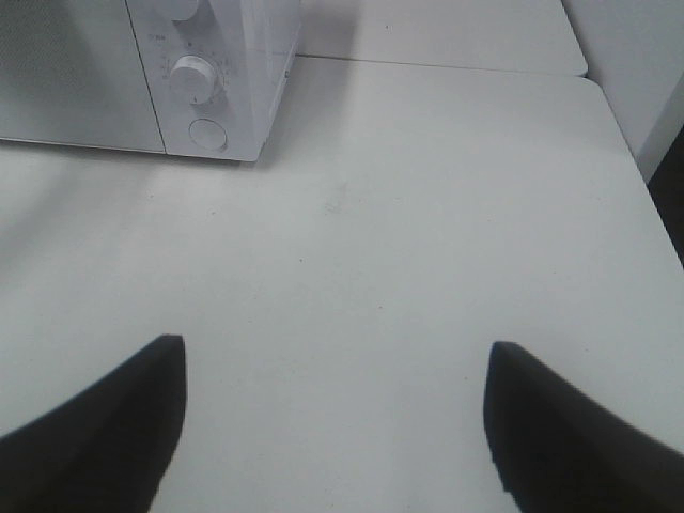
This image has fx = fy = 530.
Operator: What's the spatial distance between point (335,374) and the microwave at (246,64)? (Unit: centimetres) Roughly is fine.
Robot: 27
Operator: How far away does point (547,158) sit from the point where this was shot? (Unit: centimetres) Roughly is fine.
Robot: 56
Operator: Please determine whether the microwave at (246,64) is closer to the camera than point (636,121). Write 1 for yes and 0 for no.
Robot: 1
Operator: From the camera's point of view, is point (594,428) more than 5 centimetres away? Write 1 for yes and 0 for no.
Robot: 1
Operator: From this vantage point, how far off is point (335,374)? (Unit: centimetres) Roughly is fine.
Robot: 39
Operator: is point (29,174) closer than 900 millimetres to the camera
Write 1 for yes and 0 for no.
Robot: 1
